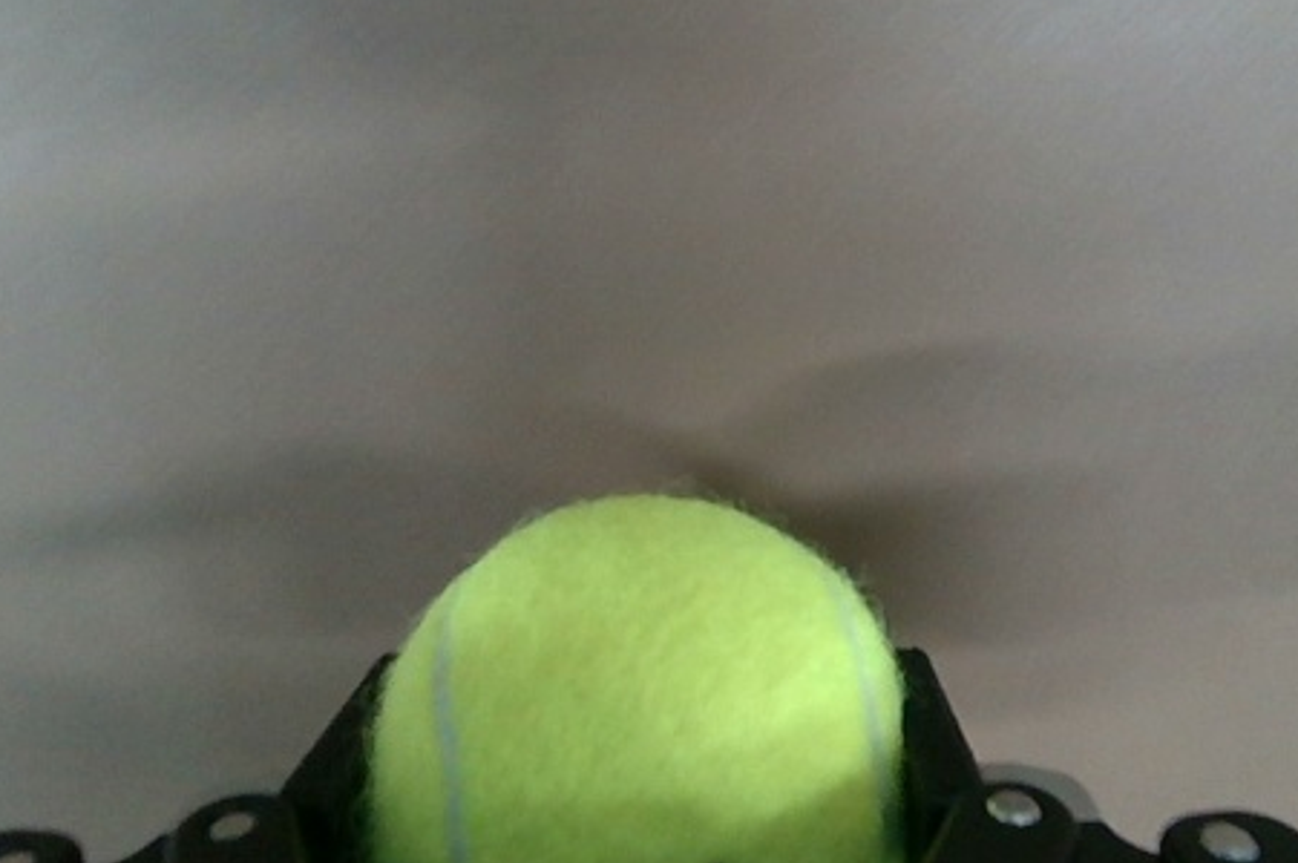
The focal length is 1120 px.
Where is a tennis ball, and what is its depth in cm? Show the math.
Location: (634, 746)
Endpoints: (372, 737), (899, 737)
Apparent size = 899 − 372 = 527 px
True size ≈ 5.9 cm
Depth = focal length × true size ÷ apparent size = 1120 × 5.9 ÷ 527 = 12.5 cm
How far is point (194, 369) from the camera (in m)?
0.171
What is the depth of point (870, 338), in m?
0.163
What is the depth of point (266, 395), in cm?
17.2
